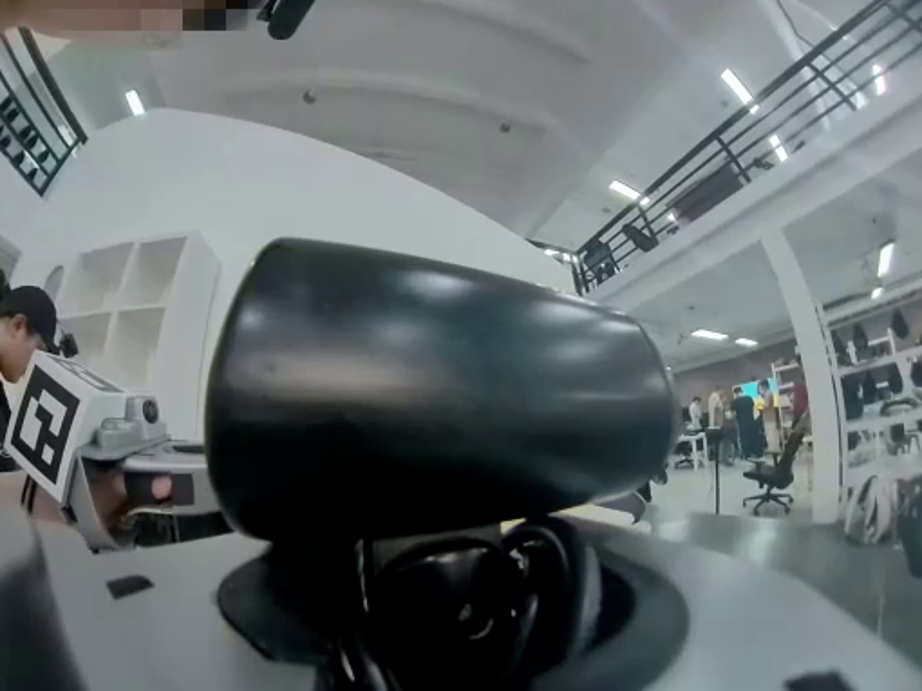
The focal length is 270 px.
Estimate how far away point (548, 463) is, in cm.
7.0
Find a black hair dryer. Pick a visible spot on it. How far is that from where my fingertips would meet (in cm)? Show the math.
Where the fingertips would meet: pixel (427, 509), depth ≈ 10.7 cm
Black hair dryer: pixel (438, 398), depth ≈ 6.1 cm
Forward = object depth − fingertip depth = 6.1 − 10.7 = -4.6 cm
Right of the fingertips ≈ 0.6 cm
Down from the fingertips ≈ -4.9 cm
Total distance = √(forward² + right² + down²) = √((-4.6)² + 0.6² + (-4.9)²) = 6.7 cm
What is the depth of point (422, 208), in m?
1.314
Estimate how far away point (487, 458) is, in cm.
6.4
